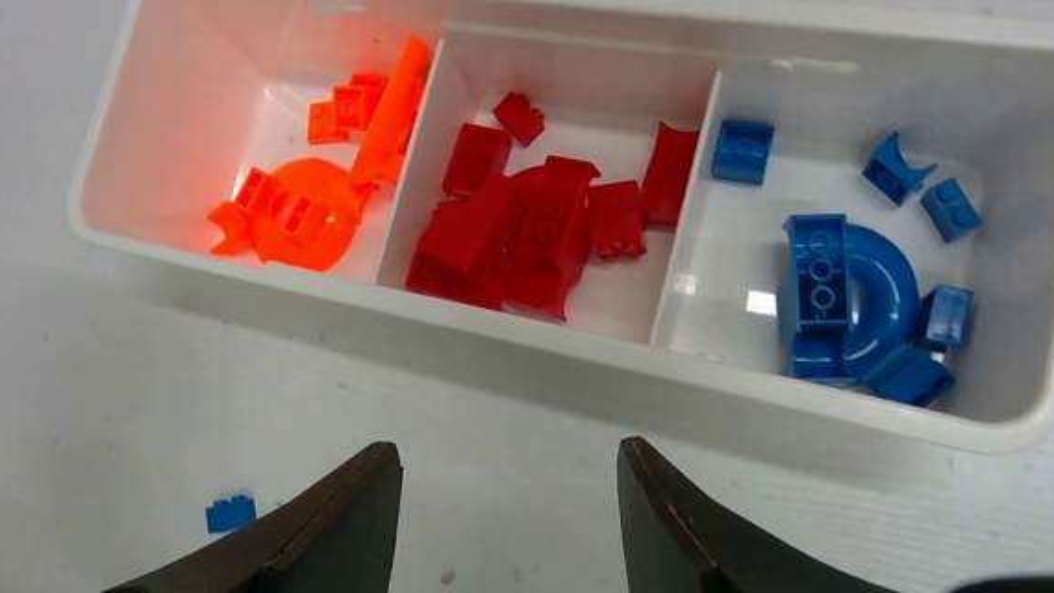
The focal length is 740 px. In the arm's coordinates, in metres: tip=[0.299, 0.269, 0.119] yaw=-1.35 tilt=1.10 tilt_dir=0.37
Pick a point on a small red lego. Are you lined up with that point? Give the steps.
Small red lego: at (515, 113)
Going straight down, the gripper lands at: (598, 477)
Error right in the image ≈ -0.022 m
Error up in the image ≈ 0.123 m
Image right, in the arm's axes = (cos(yaw), sin(yaw)) = (cos(-1.35), sin(-1.35)) = (0.219, -0.976)
Image up, in the arm's axes = (-sin(yaw), cos(yaw)) = (0.976, 0.219)
Move = error right · image right + error up · image up = -0.022 · (0.219, -0.976) + 0.123 · (0.976, 0.219) = (0.115, 0.048) m
Target = tip + move = (0.299, 0.269) + (0.115, 0.048) = (0.414, 0.317) m
Length of the move = √(0.115² + 0.048²) = 0.125 m
Lined up (within 0.02 m)? 0.125 ≥ 0.02, so no
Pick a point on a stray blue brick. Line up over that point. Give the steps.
Stray blue brick: at (745, 141)
Going straight down, the gripper lands at: (598, 477)
Error right in the image ≈ 0.053 m
Error up in the image ≈ 0.101 m
Image right, in the arm's axes = (cos(yaw), sin(yaw)) = (cos(-1.35), sin(-1.35)) = (0.219, -0.976)
Image up, in the arm's axes = (-sin(yaw), cos(yaw)) = (0.976, 0.219)
Move = error right · image right + error up · image up = 0.053 · (0.219, -0.976) + 0.101 · (0.976, 0.219) = (0.110, -0.030) m
Target = tip + move = (0.299, 0.269) + (0.110, -0.030) = (0.409, 0.239) m
Length of the move = √(0.110² + (-0.030)²) = 0.114 m
Lined up before the move (within 0.02 m)? 0.114 ≥ 0.02, so no
